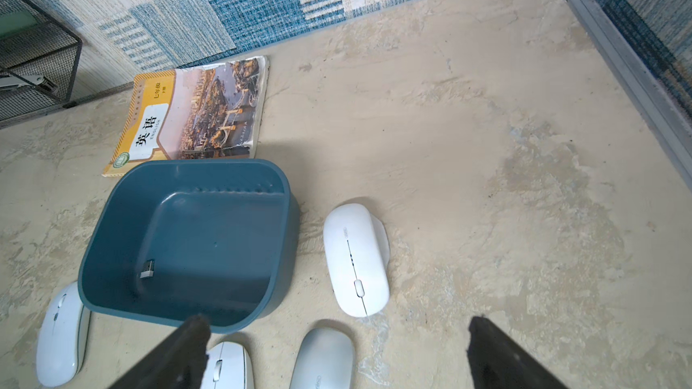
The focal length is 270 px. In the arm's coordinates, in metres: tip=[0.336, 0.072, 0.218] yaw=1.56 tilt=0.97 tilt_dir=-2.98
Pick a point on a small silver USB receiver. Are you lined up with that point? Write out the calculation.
Small silver USB receiver: pixel (147, 269)
Where the gripper would land if it went straight down: (387, 336)
Gap right in the image ≈ -0.311 m
Gap up in the image ≈ 0.070 m
Image right, in the arm's axes = (cos(yaw), sin(yaw)) = (cos(1.56), sin(1.56)) = (0.011, 1.000)
Image up, in the arm's axes = (-sin(yaw), cos(yaw)) = (-1.000, 0.011)
Move = gap right × image right + gap up × image up = -0.311 × (0.011, 1.000) + 0.070 × (-1.000, 0.011) = (-0.073, -0.310) m
New position = tip + move = (0.336, 0.072) + (-0.073, -0.310) = (0.263, -0.238) m
Length of the move = √((-0.073)² + (-0.310)²) = 0.318 m
Lined up (within 0.02 m)? 0.318 ≥ 0.02, so no
